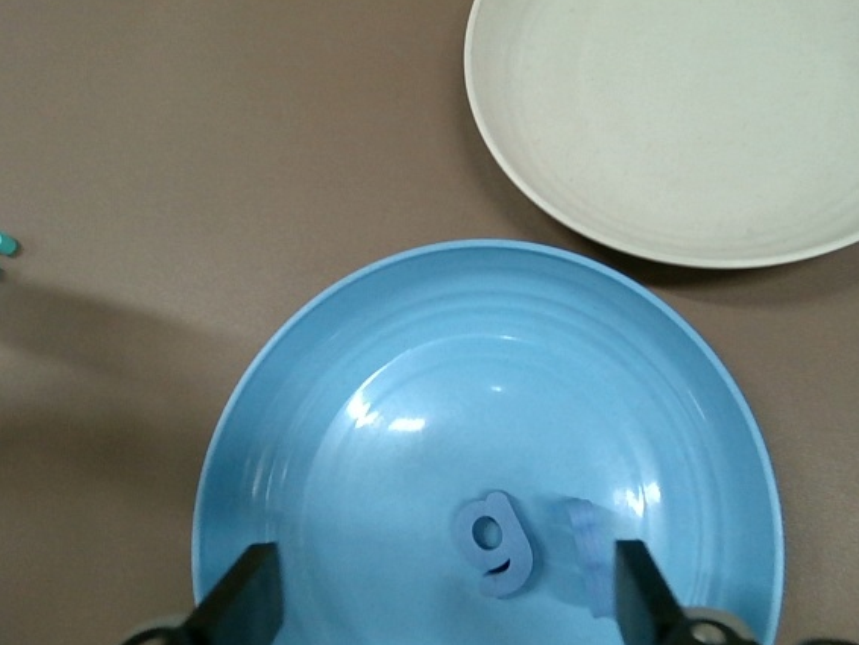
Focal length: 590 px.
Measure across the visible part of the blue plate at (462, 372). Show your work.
Actual size ~ 19.3 cm
Edges: (204, 470), (770, 470)
Size in the image = 770 - 204 = 566 px
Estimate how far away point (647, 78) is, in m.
0.252
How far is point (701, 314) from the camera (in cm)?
22.7
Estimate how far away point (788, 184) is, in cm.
22.9
